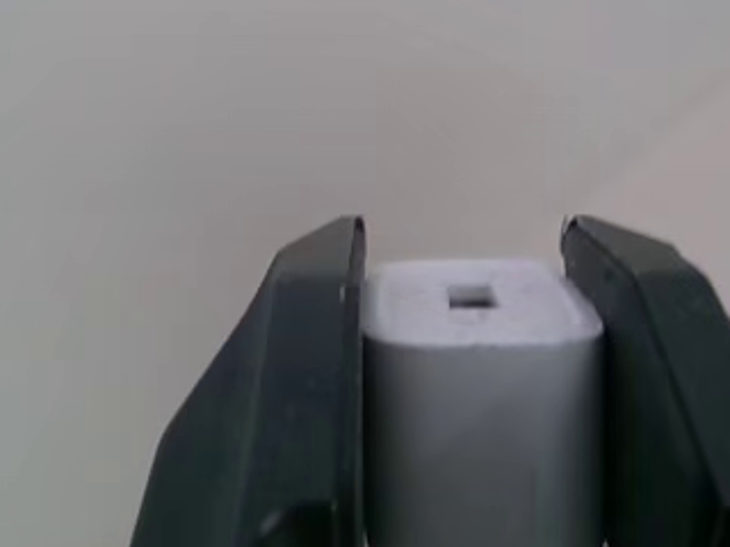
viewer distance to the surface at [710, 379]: 66 mm
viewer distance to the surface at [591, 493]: 79 mm
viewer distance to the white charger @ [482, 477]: 78 mm
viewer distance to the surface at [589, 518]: 80 mm
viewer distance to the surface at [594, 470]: 79 mm
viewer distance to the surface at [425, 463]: 78 mm
